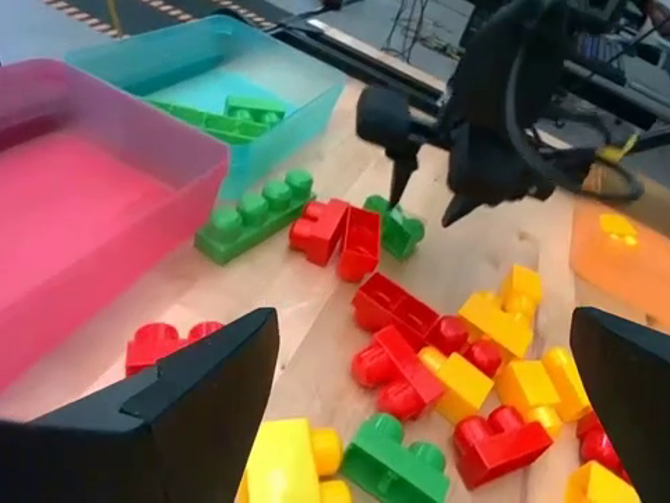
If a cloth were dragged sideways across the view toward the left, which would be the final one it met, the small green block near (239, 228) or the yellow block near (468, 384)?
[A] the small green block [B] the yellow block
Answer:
[A]
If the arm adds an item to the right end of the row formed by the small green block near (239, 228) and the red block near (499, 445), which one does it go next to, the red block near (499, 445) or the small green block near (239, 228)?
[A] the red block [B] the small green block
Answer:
[A]
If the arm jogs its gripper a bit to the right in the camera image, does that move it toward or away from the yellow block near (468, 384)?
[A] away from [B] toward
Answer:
[B]
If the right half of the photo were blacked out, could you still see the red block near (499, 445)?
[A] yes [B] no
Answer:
[B]
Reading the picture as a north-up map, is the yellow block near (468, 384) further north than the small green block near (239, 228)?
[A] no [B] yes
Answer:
[A]
